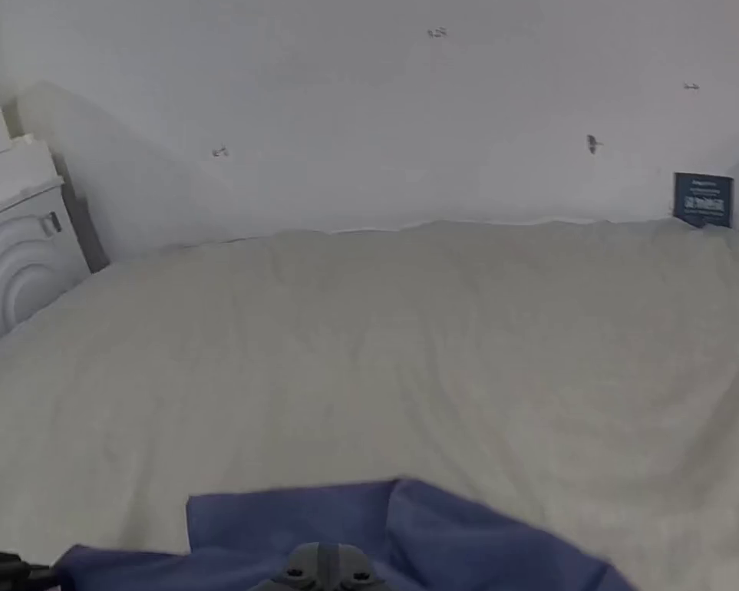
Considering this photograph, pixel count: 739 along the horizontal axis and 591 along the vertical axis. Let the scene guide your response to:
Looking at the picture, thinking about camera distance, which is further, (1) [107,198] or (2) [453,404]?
(1) [107,198]

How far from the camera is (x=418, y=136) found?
3.412ft

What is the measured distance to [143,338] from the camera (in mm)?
688

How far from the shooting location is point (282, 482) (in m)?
0.366

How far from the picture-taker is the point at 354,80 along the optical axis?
1.018 m

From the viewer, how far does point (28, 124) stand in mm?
1301

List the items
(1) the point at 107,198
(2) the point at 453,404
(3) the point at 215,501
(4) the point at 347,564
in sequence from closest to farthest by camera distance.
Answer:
(4) the point at 347,564
(3) the point at 215,501
(2) the point at 453,404
(1) the point at 107,198

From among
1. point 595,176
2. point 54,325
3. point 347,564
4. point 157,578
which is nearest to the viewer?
point 347,564

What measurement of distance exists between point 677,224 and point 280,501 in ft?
3.379

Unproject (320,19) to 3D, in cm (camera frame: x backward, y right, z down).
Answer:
(-96.8, -10.7, -70.0)

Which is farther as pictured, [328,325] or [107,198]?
[107,198]

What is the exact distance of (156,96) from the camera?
3.775 ft

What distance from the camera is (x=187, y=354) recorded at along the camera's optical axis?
0.612 meters

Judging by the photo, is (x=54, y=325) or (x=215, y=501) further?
(x=54, y=325)

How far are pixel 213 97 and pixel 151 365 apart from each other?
0.855m

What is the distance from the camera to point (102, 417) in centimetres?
49.3

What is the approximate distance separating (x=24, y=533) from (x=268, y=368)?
363 mm

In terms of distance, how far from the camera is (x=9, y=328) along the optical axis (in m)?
1.001

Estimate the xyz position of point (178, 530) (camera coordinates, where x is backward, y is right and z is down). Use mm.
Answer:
(-322, -169, 206)

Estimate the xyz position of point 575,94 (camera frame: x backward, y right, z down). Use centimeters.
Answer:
(-90.4, 48.6, -48.3)

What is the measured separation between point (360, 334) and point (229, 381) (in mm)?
187

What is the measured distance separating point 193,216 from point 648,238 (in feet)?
4.066

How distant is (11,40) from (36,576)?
6.341 feet
